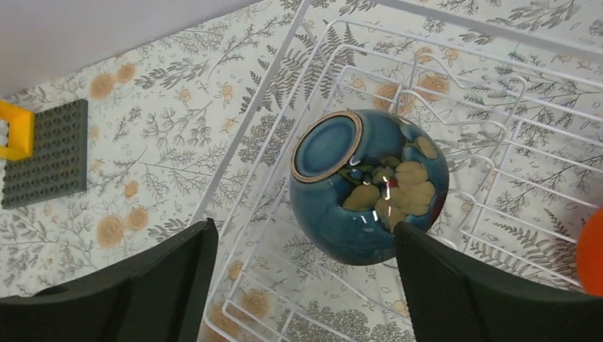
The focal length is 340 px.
### How much distance separates the camera from pixel (563, 241), in cm? Number only.
28.0

### Looking at this photo, what's the depth of the glossy blue flowered bowl at (367, 185), in cm? Number only.
21.4

### Between pixel (309, 14) and the glossy blue flowered bowl at (367, 185), how far is it, in cm? Number only.
27.5

### Depth estimate for pixel (309, 14), please. Measure in cm. Number only.
40.7

### Identify the one closer to the camera: pixel (536, 240) or pixel (241, 277).
pixel (536, 240)

### Please tell me the depth of pixel (318, 62) as seen from the camera. Measure in cm. Number only.
38.8

### What's the distance from my viewpoint to pixel (20, 98), in cm? Number only.
51.2

### Find the depth of pixel (334, 58). Measure in cm. Number only.
38.3

